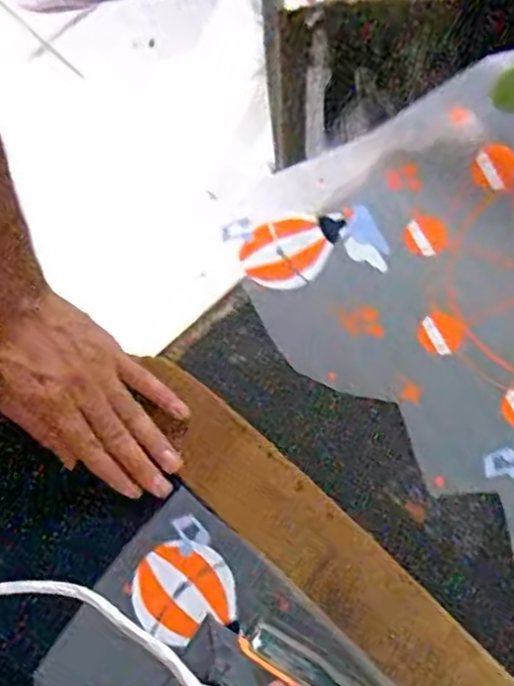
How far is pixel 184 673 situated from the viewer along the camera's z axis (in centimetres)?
34.3

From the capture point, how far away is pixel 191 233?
1.495 m

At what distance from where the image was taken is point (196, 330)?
554 millimetres

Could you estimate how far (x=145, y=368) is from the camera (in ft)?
1.709

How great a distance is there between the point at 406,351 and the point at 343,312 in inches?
2.32

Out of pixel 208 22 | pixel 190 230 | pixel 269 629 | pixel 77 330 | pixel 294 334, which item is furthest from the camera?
pixel 208 22

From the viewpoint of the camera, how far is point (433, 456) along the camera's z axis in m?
0.518

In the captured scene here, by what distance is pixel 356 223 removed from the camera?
596 mm

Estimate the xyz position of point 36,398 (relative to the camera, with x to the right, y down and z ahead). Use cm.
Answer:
(-15.2, 4.0, 47.6)

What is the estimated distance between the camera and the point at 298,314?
0.561 m

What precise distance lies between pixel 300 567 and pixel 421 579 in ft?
0.287

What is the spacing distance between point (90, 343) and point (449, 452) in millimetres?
278

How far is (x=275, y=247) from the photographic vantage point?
586 millimetres

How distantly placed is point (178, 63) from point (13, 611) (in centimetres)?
144.1

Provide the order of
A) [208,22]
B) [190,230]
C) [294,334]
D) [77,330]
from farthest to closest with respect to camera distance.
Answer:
[208,22] > [190,230] > [294,334] > [77,330]

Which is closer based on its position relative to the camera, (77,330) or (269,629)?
(269,629)

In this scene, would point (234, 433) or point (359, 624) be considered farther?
point (234, 433)

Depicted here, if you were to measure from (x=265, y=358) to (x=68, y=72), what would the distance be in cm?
137.3

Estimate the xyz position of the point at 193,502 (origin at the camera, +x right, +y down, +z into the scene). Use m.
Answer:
(-0.046, 0.116, 0.486)

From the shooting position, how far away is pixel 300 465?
50.3cm

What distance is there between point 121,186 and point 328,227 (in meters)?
1.132

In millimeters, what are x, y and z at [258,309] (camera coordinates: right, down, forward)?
(1, -23, 561)

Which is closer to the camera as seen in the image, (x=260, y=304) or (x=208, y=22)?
(x=260, y=304)
